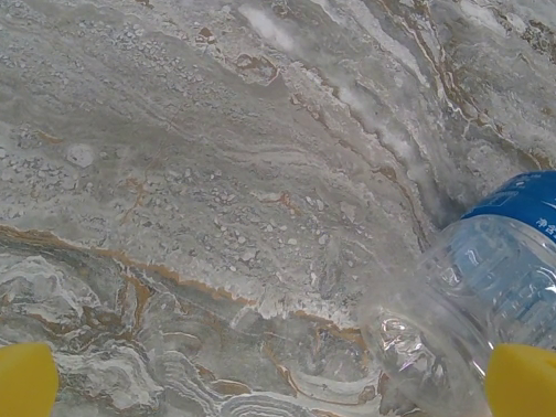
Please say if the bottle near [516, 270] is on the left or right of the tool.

right

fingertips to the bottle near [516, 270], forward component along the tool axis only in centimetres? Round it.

8

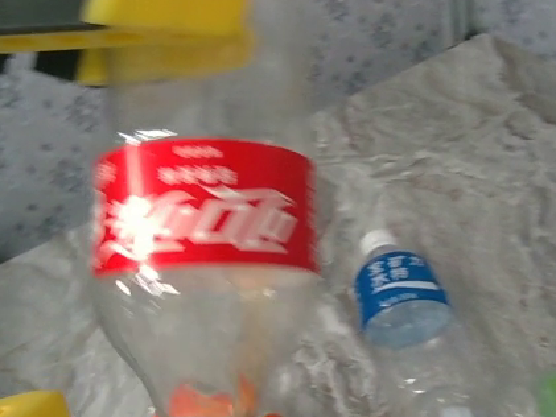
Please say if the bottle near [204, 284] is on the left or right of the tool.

left

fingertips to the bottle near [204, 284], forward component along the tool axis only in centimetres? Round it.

3

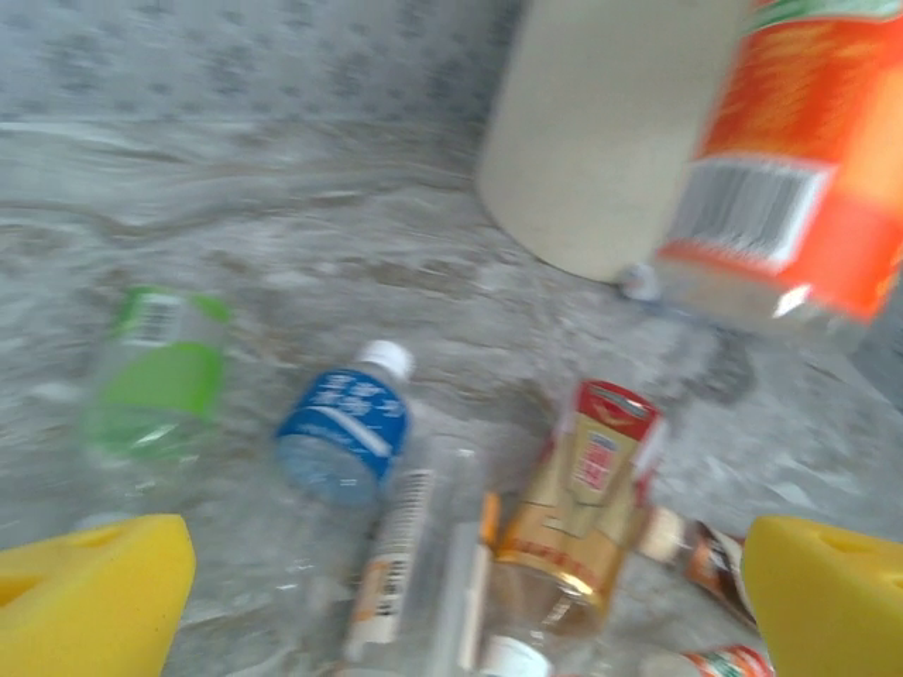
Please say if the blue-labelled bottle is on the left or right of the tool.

left

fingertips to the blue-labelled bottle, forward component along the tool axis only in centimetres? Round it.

15

